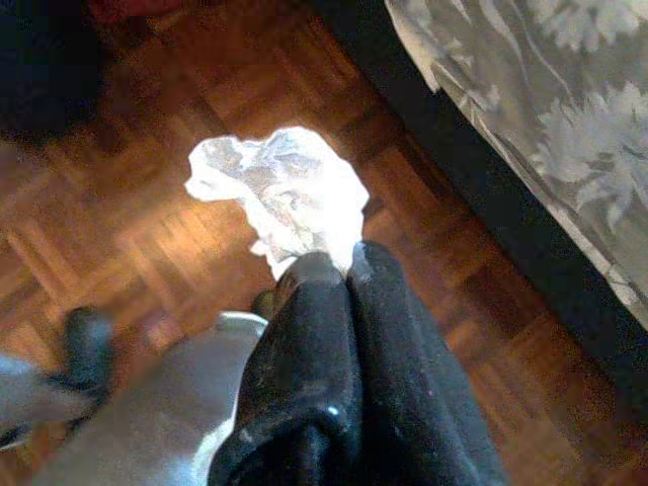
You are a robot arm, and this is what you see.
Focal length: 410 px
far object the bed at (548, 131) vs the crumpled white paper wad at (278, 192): The bed.
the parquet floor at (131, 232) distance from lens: 62.0 centimetres.
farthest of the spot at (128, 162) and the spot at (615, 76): The spot at (128, 162).
